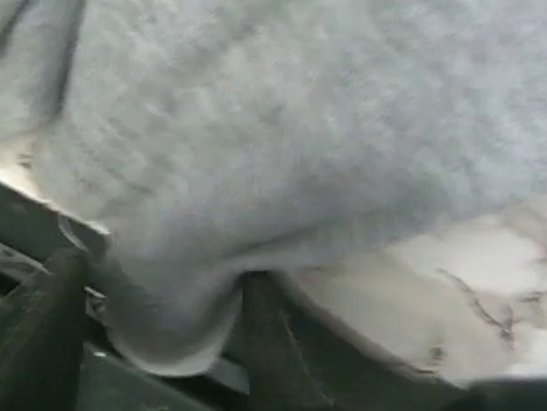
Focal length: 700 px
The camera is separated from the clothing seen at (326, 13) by 114 mm.
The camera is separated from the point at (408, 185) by 112 mm.
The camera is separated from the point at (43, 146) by 149 mm.
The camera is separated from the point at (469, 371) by 150 mm.
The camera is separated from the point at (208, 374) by 180 mm.
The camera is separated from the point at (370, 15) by 109 mm.
